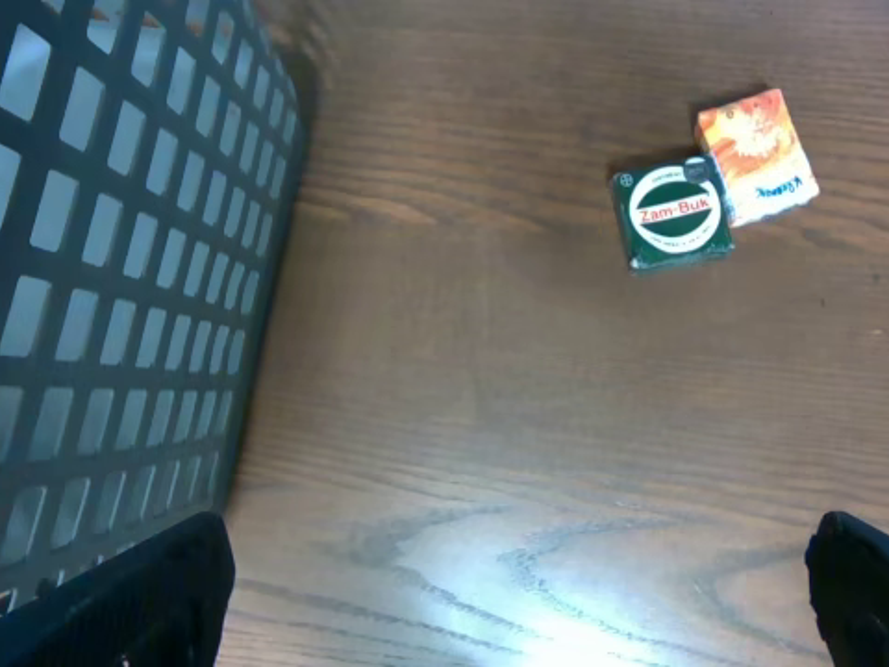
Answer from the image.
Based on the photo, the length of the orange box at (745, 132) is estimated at 7.4 cm.
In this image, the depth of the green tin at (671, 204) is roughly 37.5 cm.
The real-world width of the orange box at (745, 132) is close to 4.9 cm.
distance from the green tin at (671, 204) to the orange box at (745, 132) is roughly 6.5 cm
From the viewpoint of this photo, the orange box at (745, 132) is 37.4 cm away.
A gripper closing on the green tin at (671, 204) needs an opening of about 6.6 cm.
